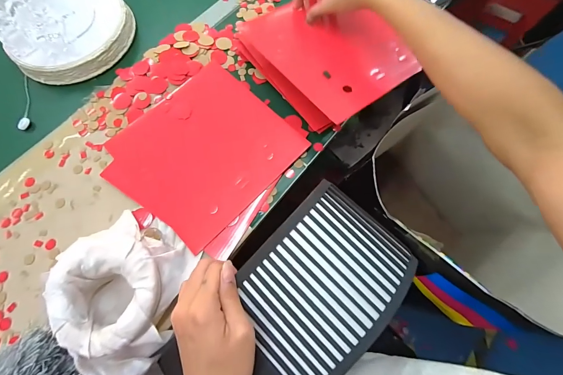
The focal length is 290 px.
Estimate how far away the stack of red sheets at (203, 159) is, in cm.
42.6
